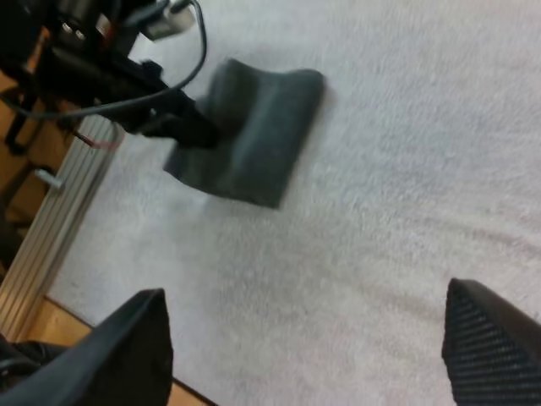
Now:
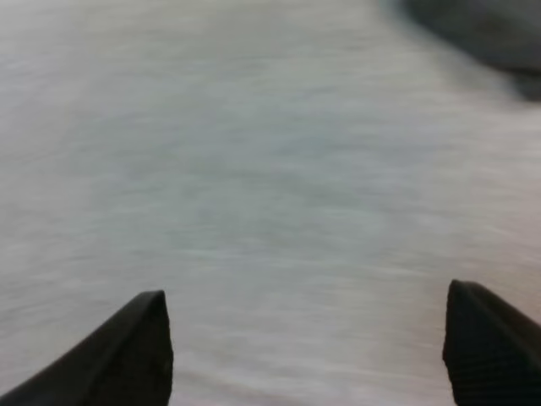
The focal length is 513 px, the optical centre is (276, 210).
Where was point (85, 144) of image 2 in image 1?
[397, 51]
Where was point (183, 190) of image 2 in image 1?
[491, 87]
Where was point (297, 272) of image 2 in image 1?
out of view
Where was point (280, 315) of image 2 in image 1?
out of view
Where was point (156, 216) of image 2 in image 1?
[463, 109]
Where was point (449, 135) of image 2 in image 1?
out of view
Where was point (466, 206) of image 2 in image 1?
out of view
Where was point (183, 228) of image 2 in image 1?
[490, 119]
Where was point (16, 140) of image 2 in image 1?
[334, 51]
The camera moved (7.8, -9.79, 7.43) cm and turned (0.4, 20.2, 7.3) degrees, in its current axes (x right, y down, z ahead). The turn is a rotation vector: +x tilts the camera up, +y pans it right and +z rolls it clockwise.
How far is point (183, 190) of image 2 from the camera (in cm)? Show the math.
Same point in image 1: (491, 87)
Lens distortion: small
Without the rotation = (491, 87) rotated by (-0.4, -20.2, -7.3) degrees = (284, 86)
Parallax in y = 86 - 190 = -104 px
Pixels from centre = 86 - 210 = -124 px
Depth = (focal length * move down - pixels from centre * move ahead) / parallax = (513 * (-9.79) - (-124) * 7.43) / (-104) = (-5022.27 - (-921.32)) / (-104) = -4100.95 / (-104) = 39.4 cm
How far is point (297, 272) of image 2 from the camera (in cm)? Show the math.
Same point in image 1: out of view, so can't triangulate
Depth by eye: about 35.5 cm
